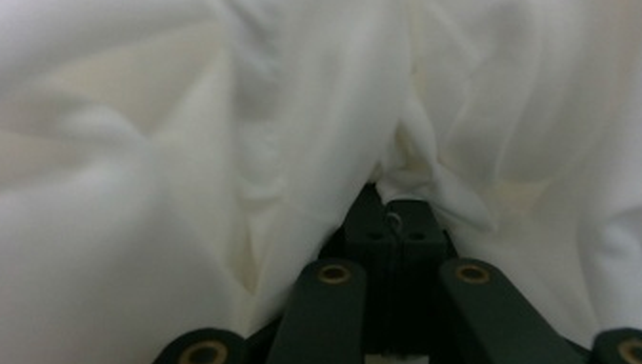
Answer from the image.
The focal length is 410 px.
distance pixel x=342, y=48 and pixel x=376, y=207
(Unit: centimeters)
3.4cm
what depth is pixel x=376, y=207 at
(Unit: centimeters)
8.7cm
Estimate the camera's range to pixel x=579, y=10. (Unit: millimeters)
84mm
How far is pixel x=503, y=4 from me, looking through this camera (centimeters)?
8.6cm
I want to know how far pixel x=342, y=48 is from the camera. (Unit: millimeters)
87mm
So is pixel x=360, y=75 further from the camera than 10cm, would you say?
no
